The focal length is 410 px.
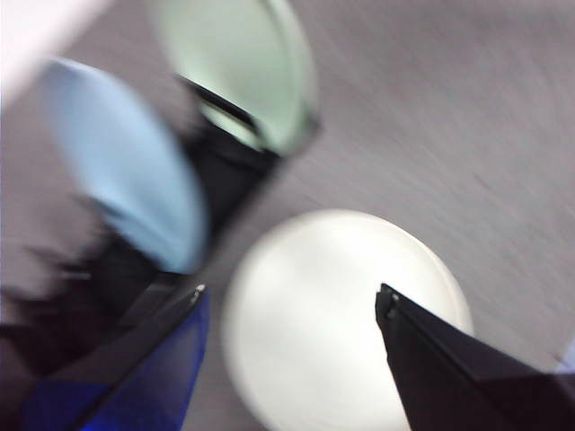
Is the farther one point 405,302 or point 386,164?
point 386,164

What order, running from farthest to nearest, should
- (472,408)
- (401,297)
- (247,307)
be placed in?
(247,307) → (401,297) → (472,408)

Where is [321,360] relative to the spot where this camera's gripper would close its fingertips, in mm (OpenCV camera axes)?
(24, 101, 229)

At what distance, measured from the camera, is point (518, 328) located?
34.1 cm

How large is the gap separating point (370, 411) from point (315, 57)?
42.8 cm

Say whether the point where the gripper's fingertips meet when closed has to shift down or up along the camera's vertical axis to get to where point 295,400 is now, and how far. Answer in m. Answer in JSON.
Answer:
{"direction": "down", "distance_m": 0.131}

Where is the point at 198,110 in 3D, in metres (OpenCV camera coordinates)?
(-0.113, -0.124, 0.481)

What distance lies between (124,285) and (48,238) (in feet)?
0.53

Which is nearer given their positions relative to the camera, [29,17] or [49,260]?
[49,260]

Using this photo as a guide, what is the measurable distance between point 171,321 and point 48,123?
0.65 m

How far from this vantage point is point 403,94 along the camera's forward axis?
1.579 ft

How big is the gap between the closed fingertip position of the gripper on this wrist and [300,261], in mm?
275

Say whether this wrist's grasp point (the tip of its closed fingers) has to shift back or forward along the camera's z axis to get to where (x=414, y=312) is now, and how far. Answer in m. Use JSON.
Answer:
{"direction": "back", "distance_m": 0.024}

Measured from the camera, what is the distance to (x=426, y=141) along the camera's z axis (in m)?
0.45

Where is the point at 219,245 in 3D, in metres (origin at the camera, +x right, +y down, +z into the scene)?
(-0.083, 0.033, 0.452)

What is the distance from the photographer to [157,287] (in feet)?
1.42

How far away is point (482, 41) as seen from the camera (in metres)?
0.48

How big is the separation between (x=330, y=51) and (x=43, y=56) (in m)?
0.48

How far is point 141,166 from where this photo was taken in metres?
0.41

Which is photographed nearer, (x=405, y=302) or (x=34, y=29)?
(x=405, y=302)

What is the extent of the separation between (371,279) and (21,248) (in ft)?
1.47

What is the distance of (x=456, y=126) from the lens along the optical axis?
1.455 ft

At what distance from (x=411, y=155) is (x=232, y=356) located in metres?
0.28

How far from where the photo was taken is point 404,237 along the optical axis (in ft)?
1.24

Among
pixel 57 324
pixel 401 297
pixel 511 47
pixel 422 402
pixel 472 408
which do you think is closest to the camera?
pixel 472 408

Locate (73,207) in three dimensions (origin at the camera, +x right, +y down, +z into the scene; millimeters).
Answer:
(-289, -11, 537)

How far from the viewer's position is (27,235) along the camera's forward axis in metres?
0.54
